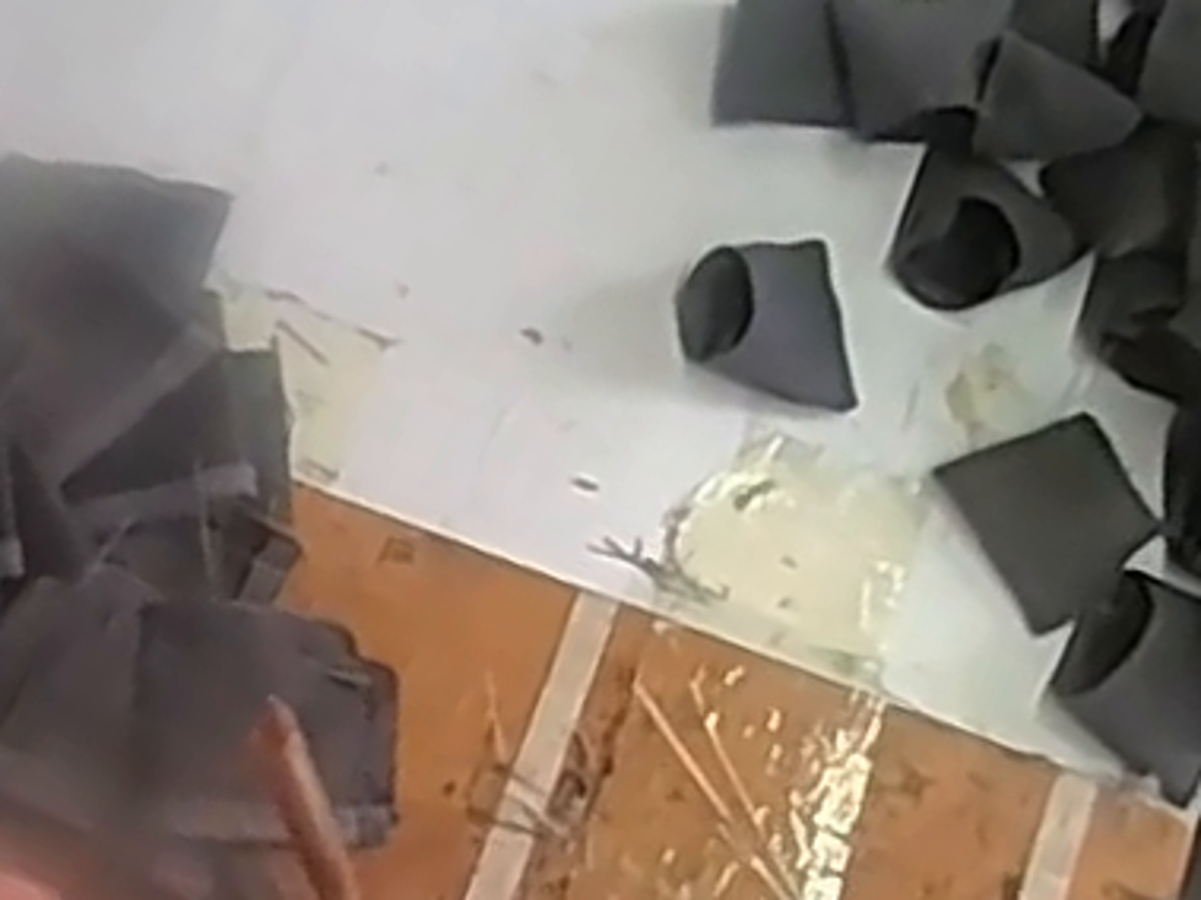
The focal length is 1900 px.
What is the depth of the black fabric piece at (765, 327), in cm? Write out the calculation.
Edges: (677, 327), (843, 327)
True span ≈ 3.8 cm
Span in the image = 843 − 677 = 166 px
Distance = focal length × true span ÷ span in the image = 1900 × 3.8 ÷ 166 = 43.5 cm
